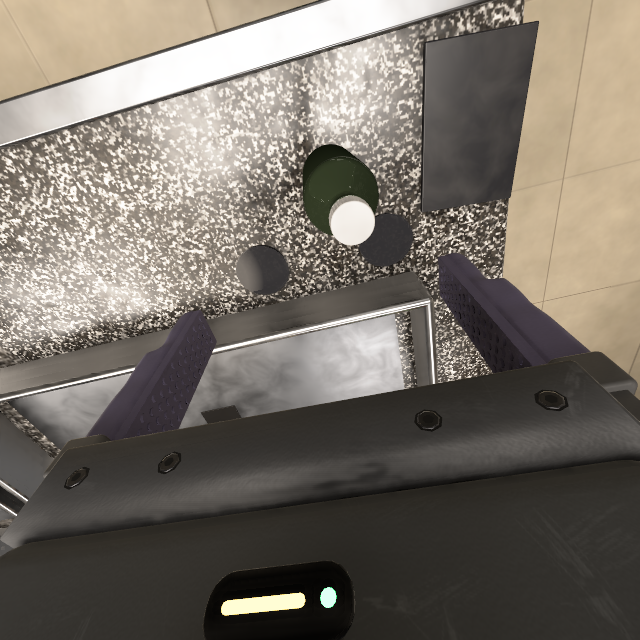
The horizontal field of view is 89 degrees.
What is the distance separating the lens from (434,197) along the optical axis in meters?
0.427

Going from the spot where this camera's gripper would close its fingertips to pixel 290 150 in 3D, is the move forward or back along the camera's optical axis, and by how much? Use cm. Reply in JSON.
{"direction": "forward", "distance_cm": 24.3}

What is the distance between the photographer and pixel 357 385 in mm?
616

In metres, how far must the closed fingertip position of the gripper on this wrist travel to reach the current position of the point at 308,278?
0.342

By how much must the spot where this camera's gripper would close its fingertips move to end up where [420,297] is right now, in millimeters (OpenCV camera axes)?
(132, -21, 269)

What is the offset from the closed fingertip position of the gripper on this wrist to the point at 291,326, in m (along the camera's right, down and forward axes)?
(-0.038, 0.017, 0.285)

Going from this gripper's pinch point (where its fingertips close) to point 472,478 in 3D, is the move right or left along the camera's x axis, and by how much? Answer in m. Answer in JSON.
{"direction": "right", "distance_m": 0.024}

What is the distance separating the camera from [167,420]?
0.113 metres

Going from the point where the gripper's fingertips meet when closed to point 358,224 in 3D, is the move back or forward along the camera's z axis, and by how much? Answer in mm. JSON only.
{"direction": "forward", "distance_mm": 76}

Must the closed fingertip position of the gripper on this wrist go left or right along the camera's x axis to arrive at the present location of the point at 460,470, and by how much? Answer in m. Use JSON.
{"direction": "right", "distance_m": 0.022}

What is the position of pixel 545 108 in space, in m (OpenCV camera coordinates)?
(0.837, -0.785, 1.195)

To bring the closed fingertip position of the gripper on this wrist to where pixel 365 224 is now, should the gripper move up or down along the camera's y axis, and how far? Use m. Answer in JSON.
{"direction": "up", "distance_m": 0.059}

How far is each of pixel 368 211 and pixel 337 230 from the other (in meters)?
0.025

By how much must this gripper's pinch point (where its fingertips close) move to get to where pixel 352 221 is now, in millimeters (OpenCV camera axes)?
(23, -61, 74)

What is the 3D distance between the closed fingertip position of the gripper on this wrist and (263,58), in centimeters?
33.2

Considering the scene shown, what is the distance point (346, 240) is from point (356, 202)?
0.089 feet

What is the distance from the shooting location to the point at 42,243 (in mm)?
442

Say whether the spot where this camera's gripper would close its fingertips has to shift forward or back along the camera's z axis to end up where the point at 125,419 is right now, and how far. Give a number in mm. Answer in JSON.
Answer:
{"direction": "back", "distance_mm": 54}

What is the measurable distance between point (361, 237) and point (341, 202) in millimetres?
28

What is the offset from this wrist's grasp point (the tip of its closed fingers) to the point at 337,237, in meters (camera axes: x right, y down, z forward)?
(0.013, -0.051, 0.080)
